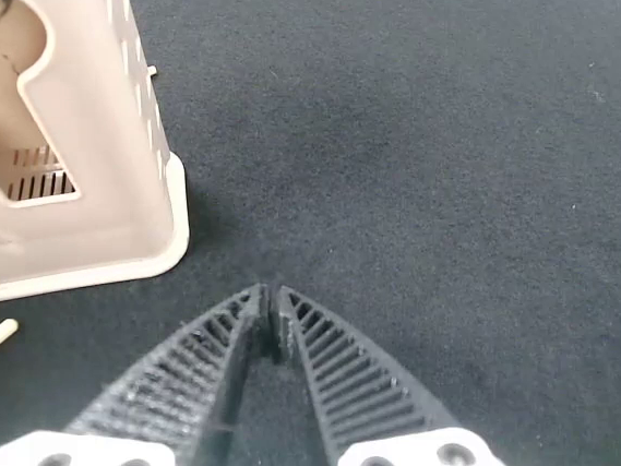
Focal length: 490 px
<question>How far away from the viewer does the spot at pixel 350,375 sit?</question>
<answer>From the lens, the spot at pixel 350,375 is about 10 cm away.</answer>
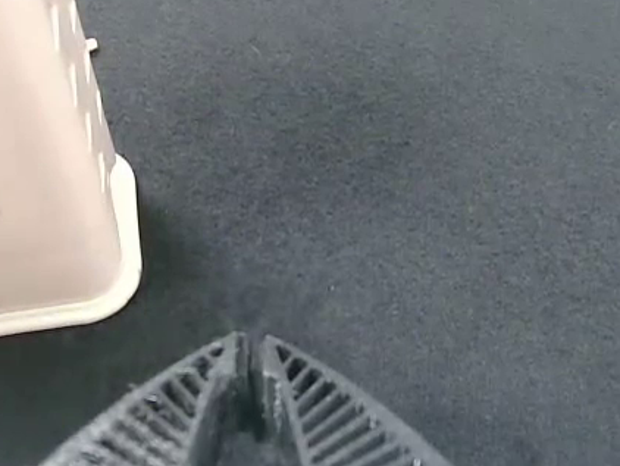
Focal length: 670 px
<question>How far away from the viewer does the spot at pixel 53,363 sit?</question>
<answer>From the lens, the spot at pixel 53,363 is about 19 cm away.</answer>
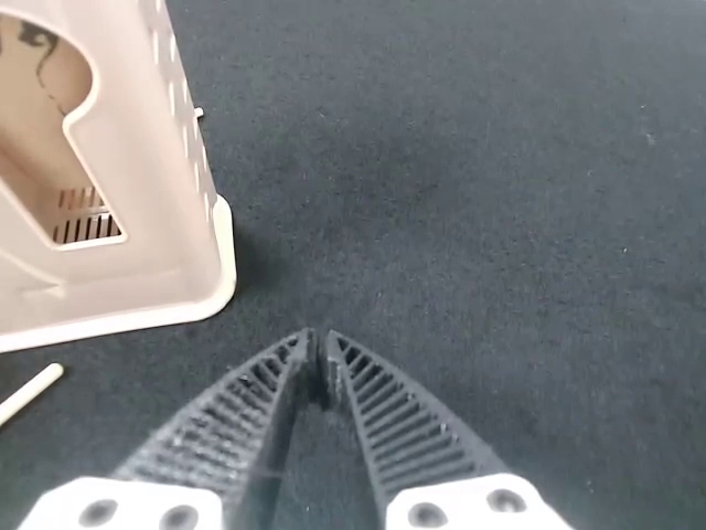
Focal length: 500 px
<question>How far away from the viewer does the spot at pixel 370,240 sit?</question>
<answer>From the lens, the spot at pixel 370,240 is about 23 cm away.</answer>
